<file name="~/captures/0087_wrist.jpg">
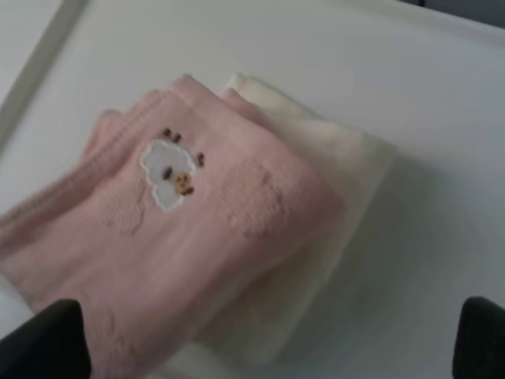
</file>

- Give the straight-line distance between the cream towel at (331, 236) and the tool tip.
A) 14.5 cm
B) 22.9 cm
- A) 14.5 cm
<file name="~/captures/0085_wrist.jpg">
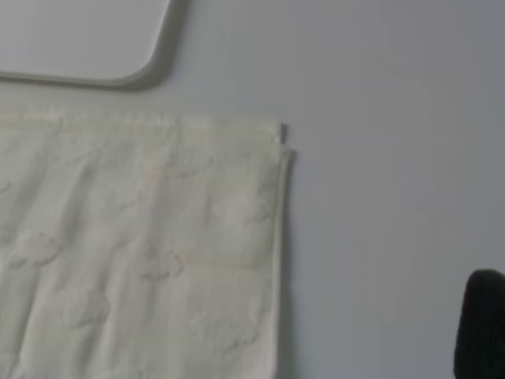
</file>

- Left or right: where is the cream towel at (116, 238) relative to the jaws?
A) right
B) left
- B) left
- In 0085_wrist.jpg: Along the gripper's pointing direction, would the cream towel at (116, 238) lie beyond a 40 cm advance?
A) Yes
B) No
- B) No
